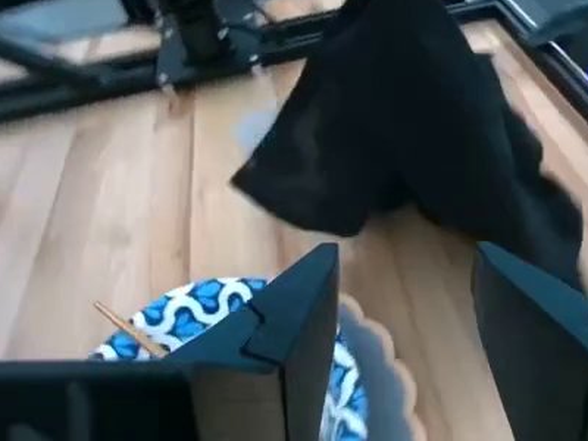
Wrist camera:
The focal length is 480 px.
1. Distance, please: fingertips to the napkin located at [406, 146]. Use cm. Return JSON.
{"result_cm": 16.1}
